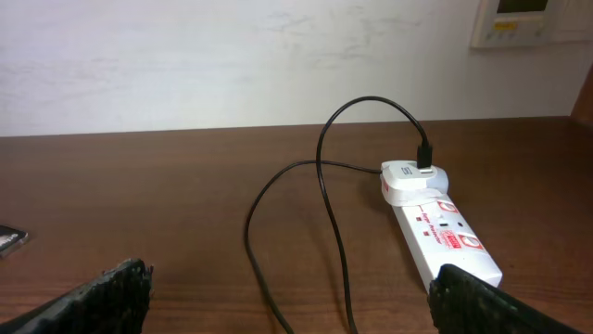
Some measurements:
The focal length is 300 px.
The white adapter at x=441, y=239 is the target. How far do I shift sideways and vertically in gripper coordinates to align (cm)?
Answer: right 14.4, down 11.7
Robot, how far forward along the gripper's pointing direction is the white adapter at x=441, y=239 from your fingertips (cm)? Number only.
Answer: 16.8
